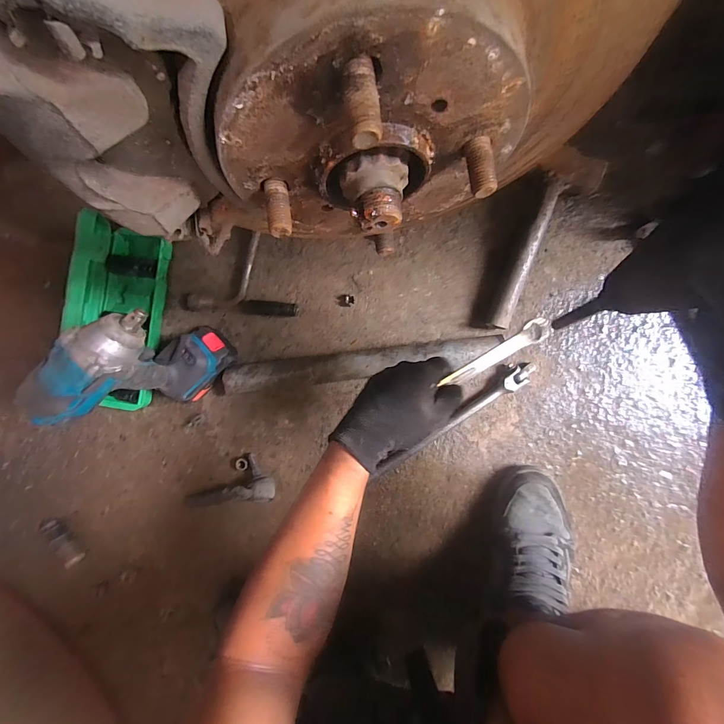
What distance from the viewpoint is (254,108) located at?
0.126 m

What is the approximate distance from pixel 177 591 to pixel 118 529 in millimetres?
148

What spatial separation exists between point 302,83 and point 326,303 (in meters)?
0.419

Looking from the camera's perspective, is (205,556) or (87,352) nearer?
(87,352)

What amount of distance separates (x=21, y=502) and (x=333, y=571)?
648 mm

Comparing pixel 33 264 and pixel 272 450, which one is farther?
pixel 33 264

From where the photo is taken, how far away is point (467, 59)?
118mm

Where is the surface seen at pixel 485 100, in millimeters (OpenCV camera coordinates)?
(49, -105, 136)

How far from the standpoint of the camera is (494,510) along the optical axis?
50.1 cm

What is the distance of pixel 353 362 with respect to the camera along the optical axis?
1.640 ft

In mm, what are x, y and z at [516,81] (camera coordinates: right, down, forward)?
(59, -107, 129)

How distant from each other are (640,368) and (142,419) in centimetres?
78.5

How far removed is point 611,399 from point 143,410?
73.6 cm

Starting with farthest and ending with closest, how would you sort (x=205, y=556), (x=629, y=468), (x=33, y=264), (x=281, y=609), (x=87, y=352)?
(x=33, y=264)
(x=205, y=556)
(x=629, y=468)
(x=87, y=352)
(x=281, y=609)

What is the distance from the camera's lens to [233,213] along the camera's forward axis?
21.3 centimetres

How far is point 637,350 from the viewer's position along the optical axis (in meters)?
0.499

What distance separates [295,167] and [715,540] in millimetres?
392

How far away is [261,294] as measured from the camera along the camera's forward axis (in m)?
0.552

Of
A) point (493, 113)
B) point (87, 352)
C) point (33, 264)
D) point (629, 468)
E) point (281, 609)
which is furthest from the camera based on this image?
point (33, 264)

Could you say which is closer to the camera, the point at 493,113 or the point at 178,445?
the point at 493,113

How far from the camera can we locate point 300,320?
0.545 m

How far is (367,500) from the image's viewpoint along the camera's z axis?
0.530 m

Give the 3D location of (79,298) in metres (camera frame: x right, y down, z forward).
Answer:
(-0.391, -0.088, 0.469)
